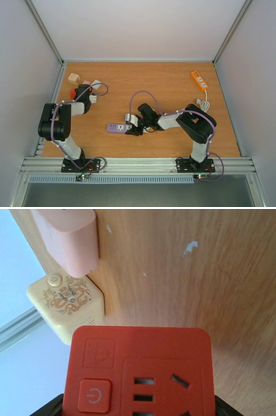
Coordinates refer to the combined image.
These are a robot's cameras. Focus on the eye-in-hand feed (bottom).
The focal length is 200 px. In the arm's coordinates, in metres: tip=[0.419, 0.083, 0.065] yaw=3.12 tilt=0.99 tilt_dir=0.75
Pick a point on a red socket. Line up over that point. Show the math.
Red socket: at (138, 381)
Where the gripper would land: (212, 336)
Error right in the picture ≈ -0.004 m
Error up in the picture ≈ 0.021 m (measured in the arm's xy plane; from this camera angle, the point appears below the landing spot)
Picture right, in the arm's axes = (cos(yaw), sin(yaw)) = (cos(3.12), sin(3.12)) = (-1.000, 0.022)
Picture up, in the arm's axes = (-sin(yaw), cos(yaw)) = (-0.022, -1.000)
Move = error right * picture right + error up * picture up = -0.004 * (-1.000, 0.022) + 0.021 * (-0.022, -1.000) = (0.004, -0.021) m
Target = tip + move = (0.419, 0.083) + (0.004, -0.021) = (0.423, 0.062) m
Length of the move = sqrt(0.004^2 + (-0.021)^2) = 0.021 m
Lined up already (within 0.02 m)? 0.021 >= 0.02, so no
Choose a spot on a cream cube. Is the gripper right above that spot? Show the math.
Cream cube: at (65, 305)
Where the gripper would land: (212, 336)
Error right in the picture ≈ -0.116 m
Error up in the picture ≈ -0.053 m (measured in the arm's xy plane; from this camera angle, the point appears above the landing spot)
Picture right, in the arm's axes = (cos(yaw), sin(yaw)) = (cos(3.12), sin(3.12)) = (-1.000, 0.022)
Picture up, in the arm's axes = (-sin(yaw), cos(yaw)) = (-0.022, -1.000)
Move = error right * picture right + error up * picture up = -0.116 * (-1.000, 0.022) + (-0.053) * (-0.022, -1.000) = (0.117, 0.050) m
Target = tip + move = (0.419, 0.083) + (0.117, 0.050) = (0.536, 0.133) m
Length of the move = sqrt(0.117^2 + 0.050^2) = 0.127 m
Lined up (within 0.02 m)? 0.127 >= 0.02, so no
